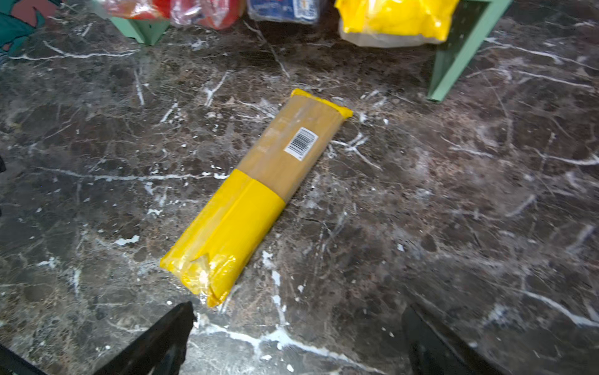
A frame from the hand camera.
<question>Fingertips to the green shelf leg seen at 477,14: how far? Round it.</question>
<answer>29 cm</answer>
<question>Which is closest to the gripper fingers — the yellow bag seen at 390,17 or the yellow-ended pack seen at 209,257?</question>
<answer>The yellow-ended pack</answer>
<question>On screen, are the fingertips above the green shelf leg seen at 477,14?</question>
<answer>No</answer>
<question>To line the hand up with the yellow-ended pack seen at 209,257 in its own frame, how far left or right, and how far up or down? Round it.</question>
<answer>Left: 9 cm, down: 6 cm</answer>
